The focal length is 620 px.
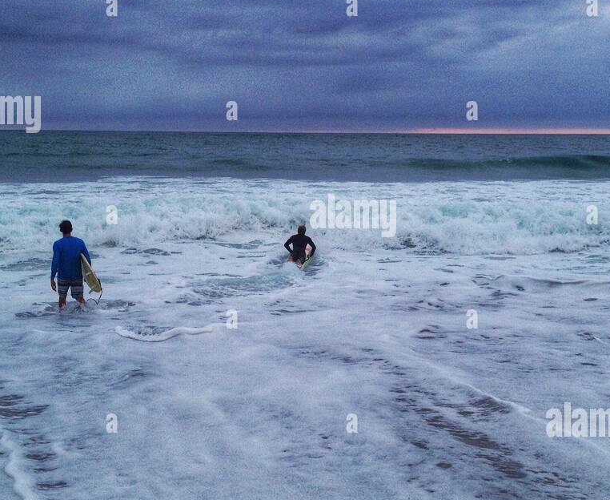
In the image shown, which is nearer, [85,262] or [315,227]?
[85,262]

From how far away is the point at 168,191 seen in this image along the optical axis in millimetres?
26898

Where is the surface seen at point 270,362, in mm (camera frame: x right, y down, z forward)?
(-436, 1436, 8016)

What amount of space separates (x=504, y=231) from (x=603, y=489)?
13.9 m

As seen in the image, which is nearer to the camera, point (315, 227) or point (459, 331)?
point (459, 331)

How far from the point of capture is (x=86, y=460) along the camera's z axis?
217 inches

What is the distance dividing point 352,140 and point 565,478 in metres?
72.0

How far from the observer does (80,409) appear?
21.8 feet

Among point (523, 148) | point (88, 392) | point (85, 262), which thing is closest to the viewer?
point (88, 392)

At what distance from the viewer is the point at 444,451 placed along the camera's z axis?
5408mm

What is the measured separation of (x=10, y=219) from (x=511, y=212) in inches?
596

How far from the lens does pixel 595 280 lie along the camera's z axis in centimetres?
1226

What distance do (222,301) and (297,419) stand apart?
17.4 ft

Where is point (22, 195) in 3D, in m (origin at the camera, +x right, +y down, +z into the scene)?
(-10.63, -2.04, 24.54)

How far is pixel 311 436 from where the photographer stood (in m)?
5.88

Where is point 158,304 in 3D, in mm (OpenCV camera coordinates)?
(-2551, 946, 11141)

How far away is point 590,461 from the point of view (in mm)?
5138

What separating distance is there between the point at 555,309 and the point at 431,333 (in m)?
2.62

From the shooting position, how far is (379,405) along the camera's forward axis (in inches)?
258

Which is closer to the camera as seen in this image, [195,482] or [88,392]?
[195,482]

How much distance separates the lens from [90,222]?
18618 millimetres

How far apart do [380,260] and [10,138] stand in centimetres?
6613

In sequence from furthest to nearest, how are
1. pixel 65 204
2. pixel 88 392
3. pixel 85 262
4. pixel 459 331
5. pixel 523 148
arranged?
1. pixel 523 148
2. pixel 65 204
3. pixel 85 262
4. pixel 459 331
5. pixel 88 392
